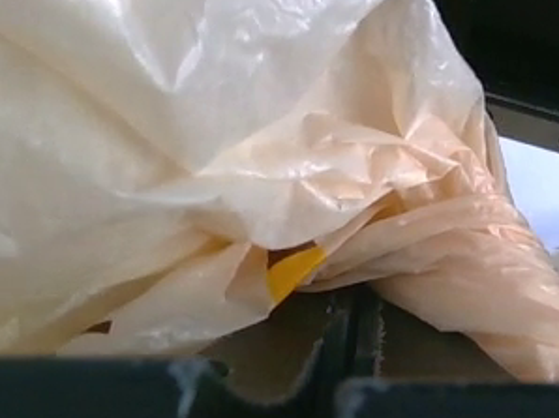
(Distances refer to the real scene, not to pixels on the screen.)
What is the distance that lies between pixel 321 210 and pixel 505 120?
63mm

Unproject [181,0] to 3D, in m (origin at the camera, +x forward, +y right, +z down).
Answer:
(0.089, -0.012, -0.025)

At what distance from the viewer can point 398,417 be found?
0.108ft

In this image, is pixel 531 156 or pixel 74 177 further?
pixel 531 156

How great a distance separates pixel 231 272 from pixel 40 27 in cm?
3.6

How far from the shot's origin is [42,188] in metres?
0.091

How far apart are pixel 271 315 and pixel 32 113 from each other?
38mm

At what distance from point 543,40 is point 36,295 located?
93 mm

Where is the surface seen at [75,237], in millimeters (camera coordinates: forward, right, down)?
(93, -24, 3)

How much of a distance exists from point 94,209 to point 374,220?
3.5cm

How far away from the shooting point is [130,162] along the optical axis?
0.091 m

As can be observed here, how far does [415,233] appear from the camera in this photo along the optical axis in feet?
0.315

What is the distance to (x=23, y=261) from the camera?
9.5 centimetres

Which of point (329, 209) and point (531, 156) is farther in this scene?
point (531, 156)

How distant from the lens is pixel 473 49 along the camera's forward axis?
13.8 centimetres

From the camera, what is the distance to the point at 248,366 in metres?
0.081

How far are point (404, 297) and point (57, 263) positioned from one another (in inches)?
1.72

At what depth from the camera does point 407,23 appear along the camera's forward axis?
0.341 feet

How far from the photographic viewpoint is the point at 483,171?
0.101 m

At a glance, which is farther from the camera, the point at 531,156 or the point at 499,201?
the point at 531,156

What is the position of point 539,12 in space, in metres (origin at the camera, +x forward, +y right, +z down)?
(0.121, 0.045, -0.034)
